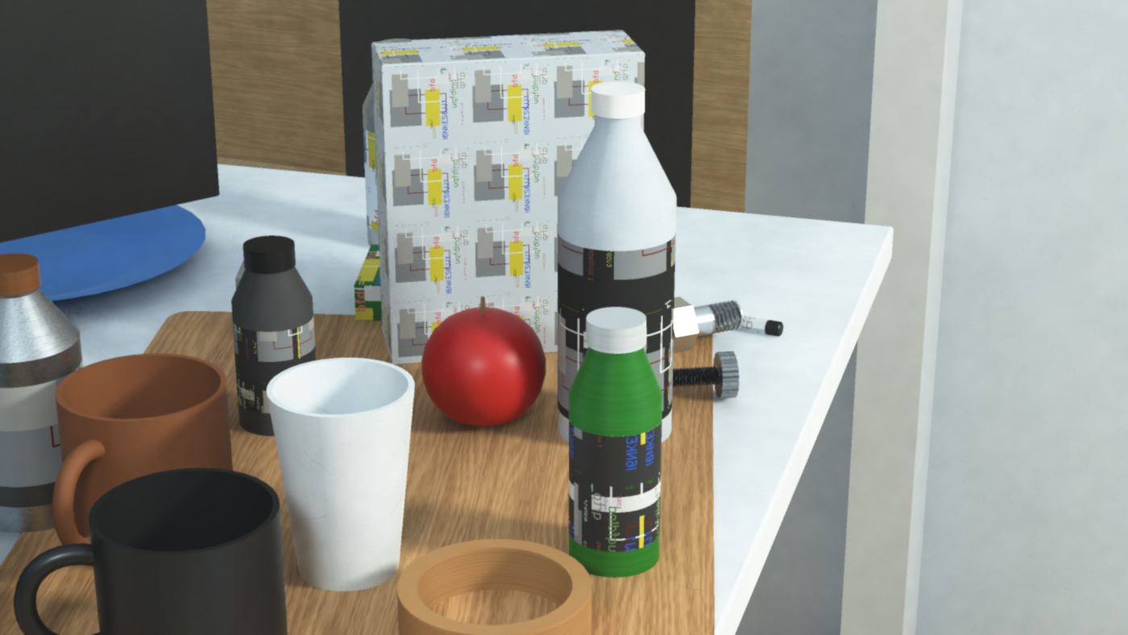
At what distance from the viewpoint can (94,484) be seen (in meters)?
1.015

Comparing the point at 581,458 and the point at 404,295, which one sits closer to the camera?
the point at 581,458

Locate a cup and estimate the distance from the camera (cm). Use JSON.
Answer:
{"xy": [344, 466], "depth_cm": 97.8}

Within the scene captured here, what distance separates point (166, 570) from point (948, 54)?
1.375 m

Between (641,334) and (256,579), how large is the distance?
22.7 centimetres

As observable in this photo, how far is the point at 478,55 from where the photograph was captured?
123.1 centimetres

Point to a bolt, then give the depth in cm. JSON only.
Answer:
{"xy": [702, 321], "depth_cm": 130.2}

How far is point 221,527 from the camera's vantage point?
0.966 metres

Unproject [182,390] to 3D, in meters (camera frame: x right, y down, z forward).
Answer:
(-0.207, 0.039, 1.081)

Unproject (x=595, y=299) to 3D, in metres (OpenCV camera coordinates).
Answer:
(0.018, -0.010, 1.129)

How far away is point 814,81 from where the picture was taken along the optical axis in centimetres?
224.2

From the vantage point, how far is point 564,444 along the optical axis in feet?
3.849

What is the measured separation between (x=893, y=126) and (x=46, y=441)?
1.211 meters

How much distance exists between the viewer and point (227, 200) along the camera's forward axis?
1.599 meters

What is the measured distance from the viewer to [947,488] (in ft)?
7.790

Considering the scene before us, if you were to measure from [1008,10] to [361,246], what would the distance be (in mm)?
952

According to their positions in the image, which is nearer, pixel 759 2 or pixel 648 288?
pixel 648 288

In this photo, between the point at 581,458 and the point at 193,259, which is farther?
the point at 193,259

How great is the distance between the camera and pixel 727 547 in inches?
41.74
